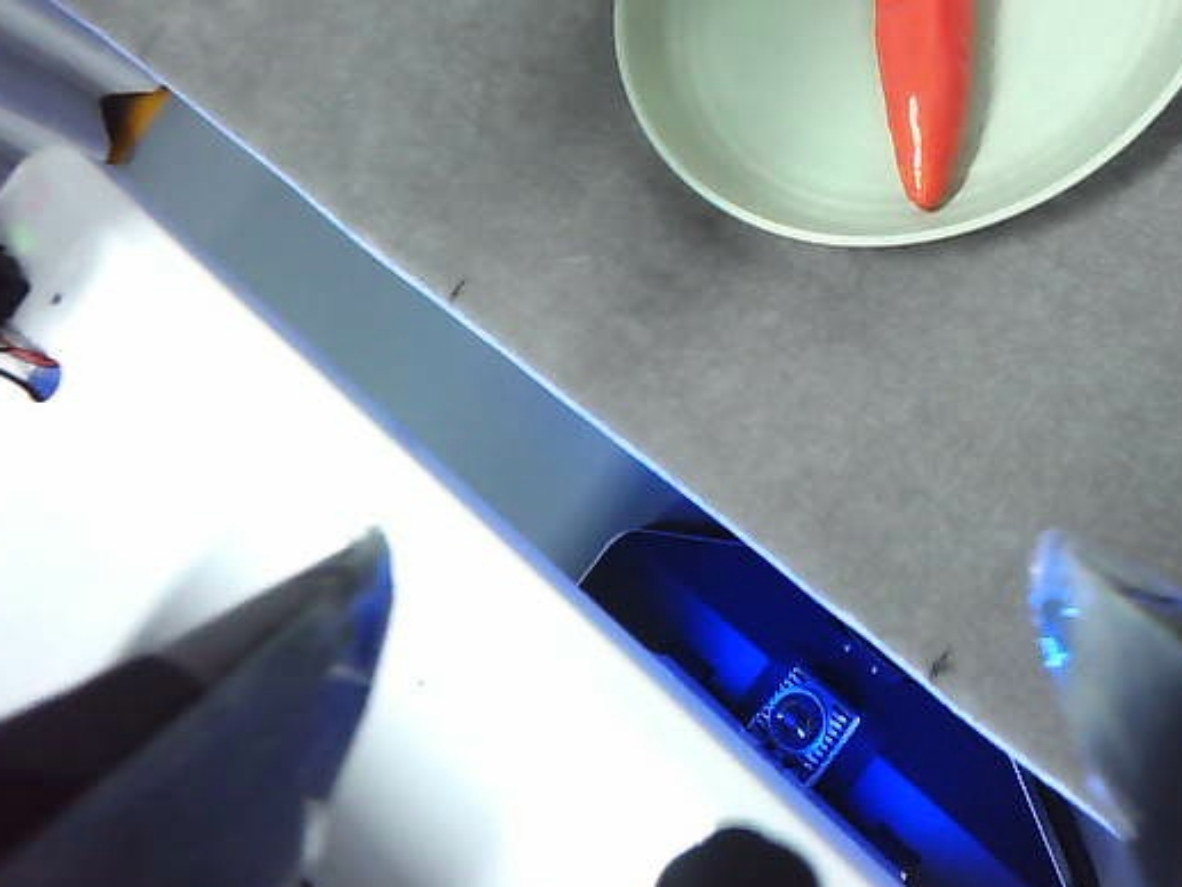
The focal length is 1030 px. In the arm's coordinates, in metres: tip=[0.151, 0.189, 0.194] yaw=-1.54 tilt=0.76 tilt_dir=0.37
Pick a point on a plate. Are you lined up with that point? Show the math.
Plate: pixel (744, 10)
Spot straight below the gripper: (906, 651)
Gap right in the picture ≈ -0.045 m
Gap up in the picture ≈ 0.224 m
Picture right, in the arm's axes = (cos(yaw), sin(yaw)) = (cos(-1.54), sin(-1.54)) = (0.031, -1.000)
Picture up, in the arm's axes = (-sin(yaw), cos(yaw)) = (1.000, 0.031)
Move = gap right × picture right + gap up × picture up = -0.045 × (0.031, -1.000) + 0.224 × (1.000, 0.031) = (0.223, 0.052) m
Target = tip + move = (0.151, 0.189) + (0.223, 0.052) = (0.374, 0.241) m
Distance to move = √(0.223² + 0.052²) = 0.229 m
Lined up (within 0.02 m)? 0.229 ≥ 0.02, so no
